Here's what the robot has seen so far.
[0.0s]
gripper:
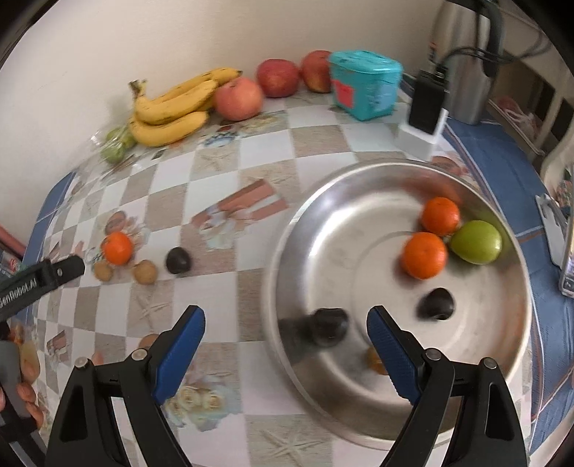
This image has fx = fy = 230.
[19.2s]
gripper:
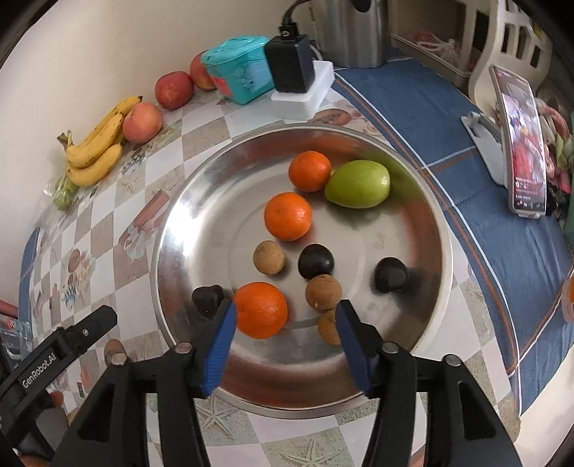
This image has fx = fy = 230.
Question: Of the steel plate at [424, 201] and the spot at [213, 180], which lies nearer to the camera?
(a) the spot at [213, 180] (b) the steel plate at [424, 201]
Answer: b

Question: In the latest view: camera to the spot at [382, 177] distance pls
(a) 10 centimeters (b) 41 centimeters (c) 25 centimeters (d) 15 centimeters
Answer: d

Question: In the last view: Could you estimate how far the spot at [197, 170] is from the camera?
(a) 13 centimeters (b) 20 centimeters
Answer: b

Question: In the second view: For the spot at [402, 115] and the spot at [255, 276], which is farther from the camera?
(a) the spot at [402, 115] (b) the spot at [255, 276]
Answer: a

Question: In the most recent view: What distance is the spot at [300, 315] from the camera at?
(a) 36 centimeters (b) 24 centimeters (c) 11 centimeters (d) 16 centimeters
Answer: d

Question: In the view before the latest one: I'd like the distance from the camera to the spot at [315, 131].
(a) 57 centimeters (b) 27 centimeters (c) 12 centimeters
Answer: b

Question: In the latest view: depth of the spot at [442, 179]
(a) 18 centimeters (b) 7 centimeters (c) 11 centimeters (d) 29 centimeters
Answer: a

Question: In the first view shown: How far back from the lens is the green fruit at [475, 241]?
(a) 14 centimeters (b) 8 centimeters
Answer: a

